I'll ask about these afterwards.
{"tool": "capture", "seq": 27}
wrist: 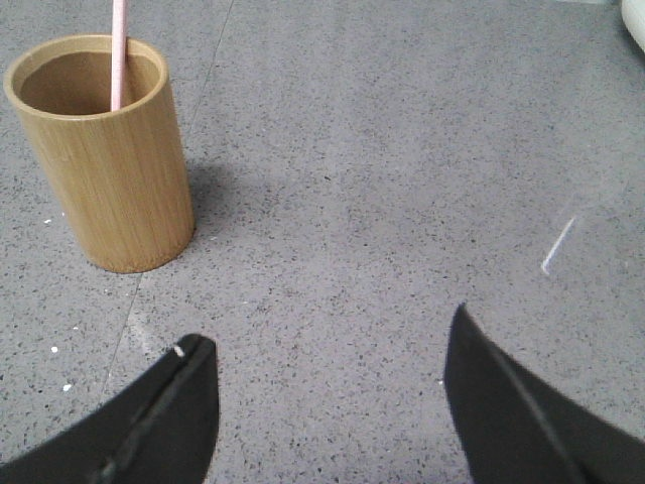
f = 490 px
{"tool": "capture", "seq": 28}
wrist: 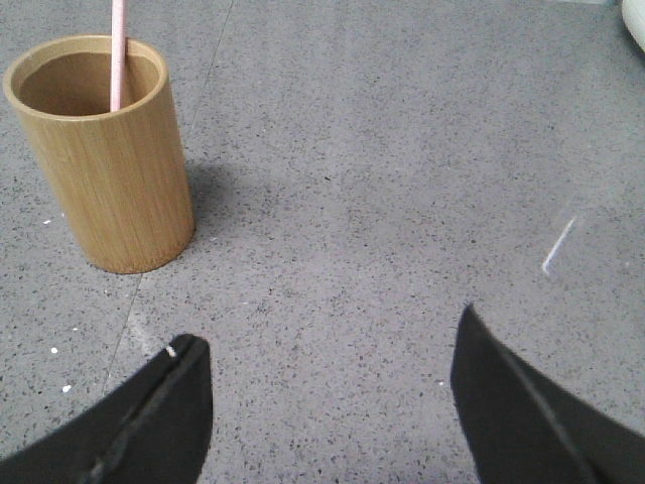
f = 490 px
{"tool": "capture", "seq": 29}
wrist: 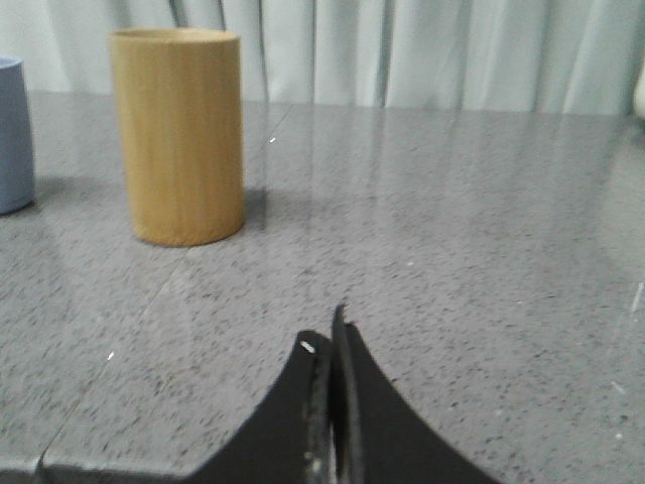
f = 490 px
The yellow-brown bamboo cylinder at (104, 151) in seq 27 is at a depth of 258 millimetres.
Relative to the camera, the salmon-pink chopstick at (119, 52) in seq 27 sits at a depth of 286 millimetres.
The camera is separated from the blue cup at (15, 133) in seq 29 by 362 millimetres.
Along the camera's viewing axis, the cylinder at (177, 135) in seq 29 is 305 millimetres out.
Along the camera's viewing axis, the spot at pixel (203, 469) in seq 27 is 104 millimetres out.
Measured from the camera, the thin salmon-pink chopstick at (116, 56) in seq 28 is 286 millimetres away.
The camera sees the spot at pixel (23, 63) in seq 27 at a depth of 270 millimetres.
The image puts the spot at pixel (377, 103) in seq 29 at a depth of 752 millimetres.
